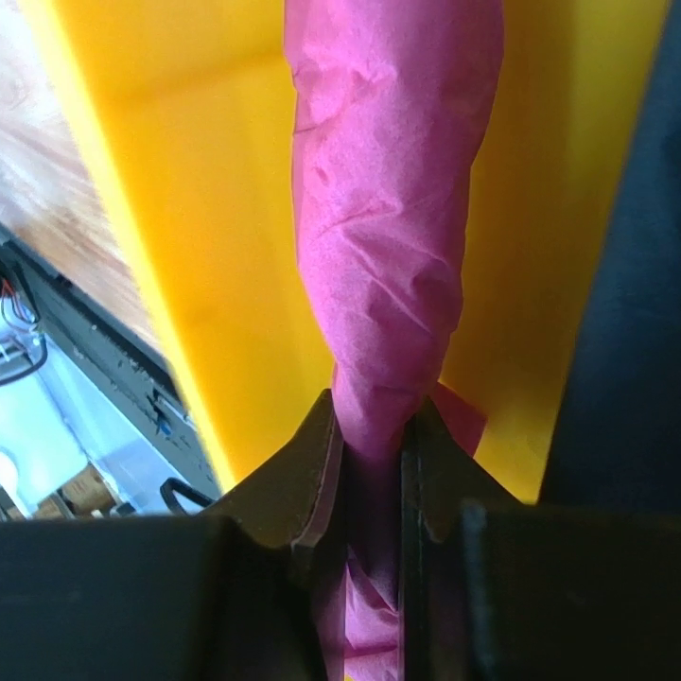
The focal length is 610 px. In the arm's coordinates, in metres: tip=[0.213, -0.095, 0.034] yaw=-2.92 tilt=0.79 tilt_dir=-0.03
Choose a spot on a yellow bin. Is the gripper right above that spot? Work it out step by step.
Yellow bin: pixel (200, 185)
Where the gripper would land: (369, 408)
Offset right in the image ≈ -0.020 m
Offset up in the image ≈ 0.061 m
Image right, in the arm's axes = (cos(yaw), sin(yaw)) = (cos(-2.92), sin(-2.92)) = (-0.976, -0.220)
Image up, in the arm's axes = (-sin(yaw), cos(yaw)) = (0.220, -0.976)
Move = offset right × image right + offset up × image up = -0.020 × (-0.976, -0.220) + 0.061 × (0.220, -0.976) = (0.033, -0.055) m
Target = tip + move = (0.213, -0.095) + (0.033, -0.055) = (0.246, -0.150) m
Length of the move = √(0.033² + (-0.055)²) = 0.064 m
Lined up (within 0.02 m)? 0.064 ≥ 0.02, so no
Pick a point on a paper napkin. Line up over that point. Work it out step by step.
Paper napkin: pixel (393, 212)
Where the gripper would land: (369, 408)
Offset right in the image ≈ 0.023 m
Offset up in the image ≈ 0.069 m
Image right, in the arm's axes = (cos(yaw), sin(yaw)) = (cos(-2.92), sin(-2.92)) = (-0.976, -0.220)
Image up, in the arm's axes = (-sin(yaw), cos(yaw)) = (0.220, -0.976)
Move = offset right × image right + offset up × image up = 0.023 × (-0.976, -0.220) + 0.069 × (0.220, -0.976) = (-0.007, -0.072) m
Target = tip + move = (0.213, -0.095) + (-0.007, -0.072) = (0.206, -0.167) m
Length of the move = √((-0.007)² + (-0.072)²) = 0.072 m
Lined up before the move (within 0.02 m)? 0.072 ≥ 0.02, so no
